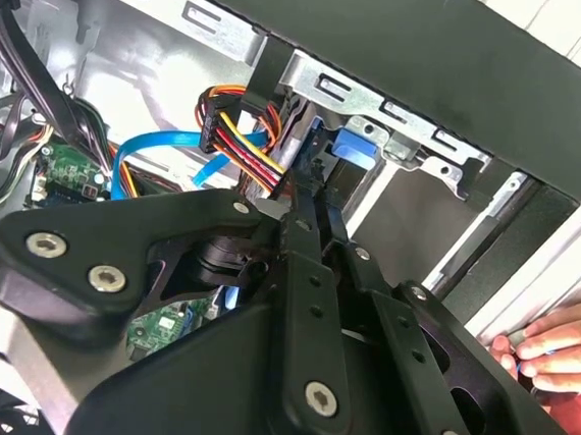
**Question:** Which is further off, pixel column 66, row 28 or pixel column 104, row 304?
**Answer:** pixel column 66, row 28

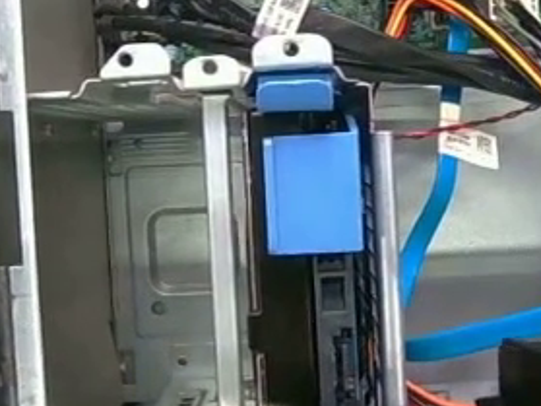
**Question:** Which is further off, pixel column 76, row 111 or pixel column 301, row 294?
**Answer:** pixel column 76, row 111

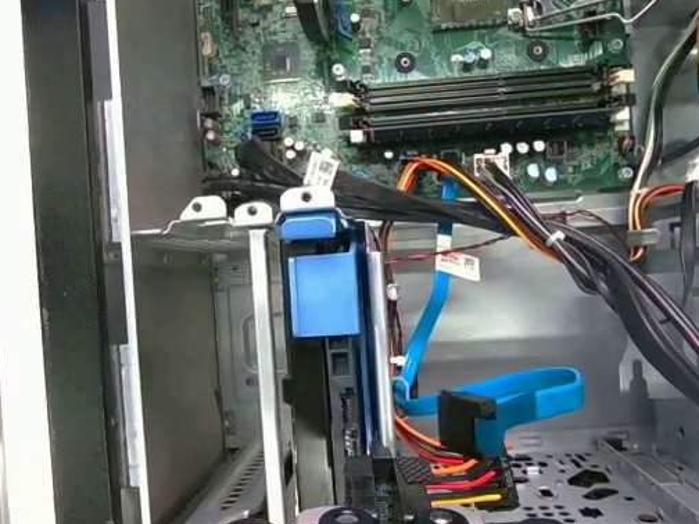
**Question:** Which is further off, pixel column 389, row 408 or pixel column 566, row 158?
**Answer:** pixel column 566, row 158

